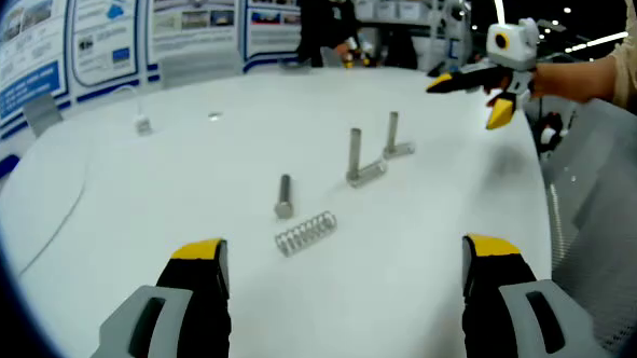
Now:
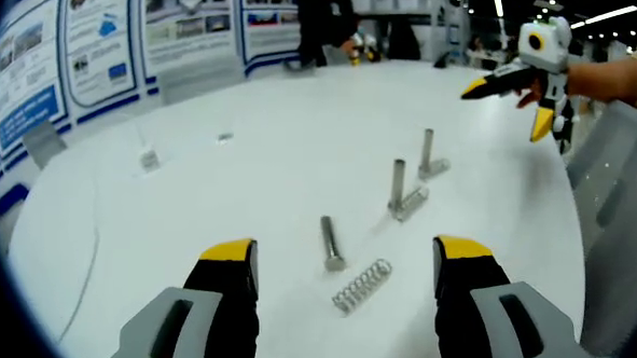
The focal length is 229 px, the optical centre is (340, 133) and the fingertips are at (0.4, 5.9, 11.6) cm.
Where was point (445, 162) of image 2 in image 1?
[411, 146]
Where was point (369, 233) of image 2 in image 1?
[323, 193]
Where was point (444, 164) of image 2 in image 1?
[410, 148]
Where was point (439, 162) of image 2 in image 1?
[405, 145]
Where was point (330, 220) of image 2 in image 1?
[289, 178]
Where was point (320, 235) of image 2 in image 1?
[278, 190]
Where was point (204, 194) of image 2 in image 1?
[187, 155]
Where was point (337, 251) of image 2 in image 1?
[289, 200]
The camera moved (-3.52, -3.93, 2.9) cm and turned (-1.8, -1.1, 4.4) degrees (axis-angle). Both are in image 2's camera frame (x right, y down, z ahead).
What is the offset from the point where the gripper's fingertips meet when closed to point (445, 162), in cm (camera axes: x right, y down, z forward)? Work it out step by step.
Match in image 1: (411, 146)
Lens distortion: too large to triangulate
Estimated depth ≈ 28.9 cm
Right of the camera ≈ 14.4 cm
Down from the camera ≈ 4.0 cm
From the fingertips = (right, down, depth) - fingertips = (14.4, 4.0, 28.9) - (0.4, 5.9, 11.6) = (14.0, -1.9, 17.3) cm
Between the fingers? no
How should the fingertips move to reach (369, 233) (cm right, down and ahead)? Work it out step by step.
Match in image 1: (323, 193)
Lens distortion: too large to triangulate
Estimated depth ≈ 20.0 cm
Right of the camera ≈ 2.7 cm
Down from the camera ≈ 9.4 cm
From the fingertips = (right, down, depth) - fingertips = (2.7, 9.4, 20.0) - (0.4, 5.9, 11.6) = (2.3, 3.5, 8.4) cm
Between the fingers? no
